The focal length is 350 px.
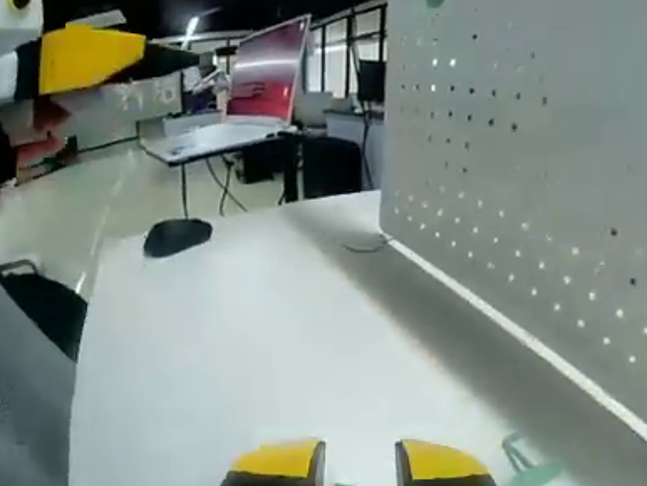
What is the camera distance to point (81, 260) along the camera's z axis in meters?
2.28

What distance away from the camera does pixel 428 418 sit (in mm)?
209

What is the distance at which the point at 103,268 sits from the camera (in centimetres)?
41.8

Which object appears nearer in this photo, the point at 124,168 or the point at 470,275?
the point at 470,275

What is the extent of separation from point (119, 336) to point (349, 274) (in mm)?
252

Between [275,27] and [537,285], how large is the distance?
749 mm

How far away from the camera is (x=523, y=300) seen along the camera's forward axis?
10.54 inches

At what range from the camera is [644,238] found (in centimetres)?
15.8

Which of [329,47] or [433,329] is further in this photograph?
[329,47]

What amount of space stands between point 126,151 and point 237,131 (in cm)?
542.1

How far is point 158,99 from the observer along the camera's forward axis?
16.168 feet

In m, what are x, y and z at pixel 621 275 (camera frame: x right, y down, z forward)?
(0.201, 0.017, 0.178)

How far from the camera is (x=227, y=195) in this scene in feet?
11.02

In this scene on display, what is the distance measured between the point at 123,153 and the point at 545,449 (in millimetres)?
6209

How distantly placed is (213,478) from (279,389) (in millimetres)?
85

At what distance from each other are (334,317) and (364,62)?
2801 millimetres

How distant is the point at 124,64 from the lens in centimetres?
11.1

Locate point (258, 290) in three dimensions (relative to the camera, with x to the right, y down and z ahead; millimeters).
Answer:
(-67, 49, 363)

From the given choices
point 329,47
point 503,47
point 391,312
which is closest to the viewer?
point 503,47

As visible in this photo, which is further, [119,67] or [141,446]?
[141,446]

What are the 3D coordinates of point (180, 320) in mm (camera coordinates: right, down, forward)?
(-139, 72, 315)

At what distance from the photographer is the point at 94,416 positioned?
0.666 ft

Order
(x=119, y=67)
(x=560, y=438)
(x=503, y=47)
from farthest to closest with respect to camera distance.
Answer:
(x=503, y=47)
(x=560, y=438)
(x=119, y=67)
